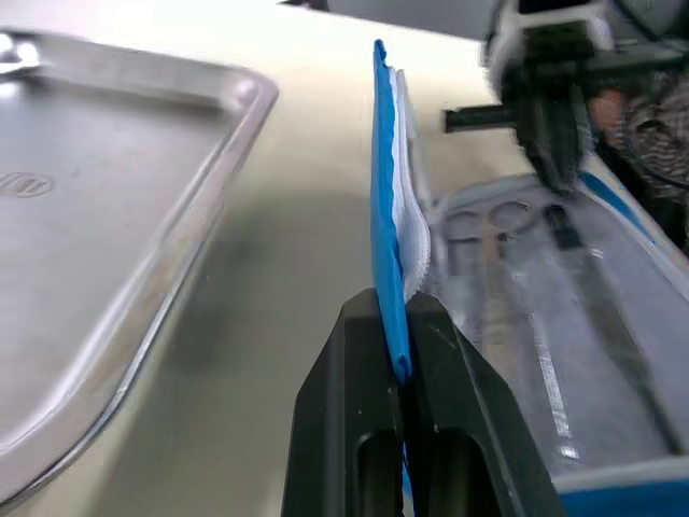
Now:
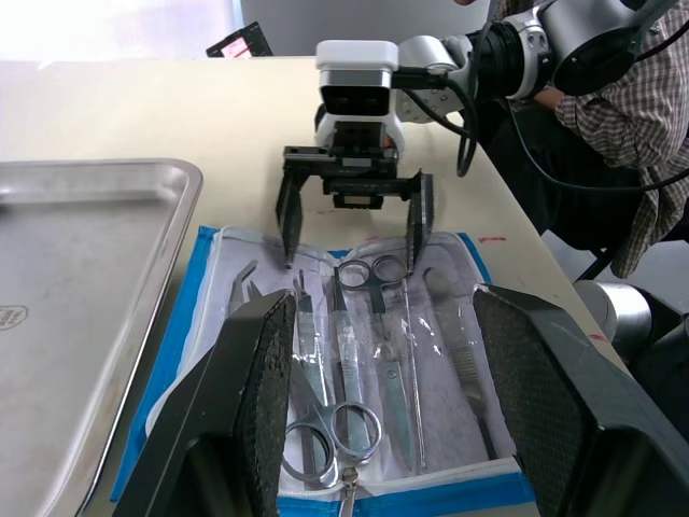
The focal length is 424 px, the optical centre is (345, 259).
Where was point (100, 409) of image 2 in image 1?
[134, 304]
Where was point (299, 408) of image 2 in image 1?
hidden
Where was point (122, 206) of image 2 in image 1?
[177, 106]
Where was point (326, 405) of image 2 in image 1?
hidden
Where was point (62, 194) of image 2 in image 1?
[111, 82]
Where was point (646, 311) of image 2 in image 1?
out of view
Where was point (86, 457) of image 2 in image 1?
[108, 358]
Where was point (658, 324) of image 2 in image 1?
out of view
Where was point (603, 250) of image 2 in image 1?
hidden
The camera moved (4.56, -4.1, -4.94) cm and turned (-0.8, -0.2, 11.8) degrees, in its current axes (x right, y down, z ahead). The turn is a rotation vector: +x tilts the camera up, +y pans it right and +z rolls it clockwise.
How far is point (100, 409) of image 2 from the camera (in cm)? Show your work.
In image 1: (134, 304)
Lens distortion: small
Corrected for the turn = (134, 304) rotated by (0.8, 0.2, -11.8) degrees = (149, 340)
Parallax in y = 340 - 409 = -69 px
Pixels from centre = 340 - 259 = 81 px
Depth = (focal length * move down - pixels from centre * move ahead) / parallax = (424 * (-4.1) - 81 * (-4.94)) / (-69) = (-1738.4 - (-400.14)) / (-69) = -1338.26 / (-69) = 19.4 cm
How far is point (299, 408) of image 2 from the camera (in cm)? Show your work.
In image 1: hidden, so can't triangulate
Depth by eye: about 19.8 cm
